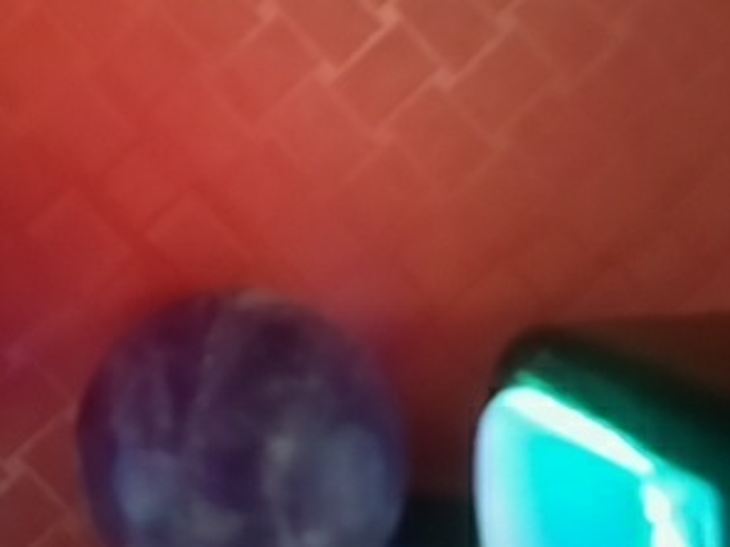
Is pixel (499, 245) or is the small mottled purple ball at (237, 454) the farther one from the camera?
Pixel (499, 245)
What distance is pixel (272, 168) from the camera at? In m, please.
Roughly 0.077 m
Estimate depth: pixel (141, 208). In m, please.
Roughly 0.074 m
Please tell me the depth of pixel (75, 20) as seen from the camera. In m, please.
Roughly 0.070 m
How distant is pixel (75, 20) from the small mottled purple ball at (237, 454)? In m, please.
Roughly 0.042 m
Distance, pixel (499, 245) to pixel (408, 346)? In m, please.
Roughly 0.013 m
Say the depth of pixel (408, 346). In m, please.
Roughly 0.083 m
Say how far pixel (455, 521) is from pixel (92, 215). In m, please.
Roughly 0.045 m
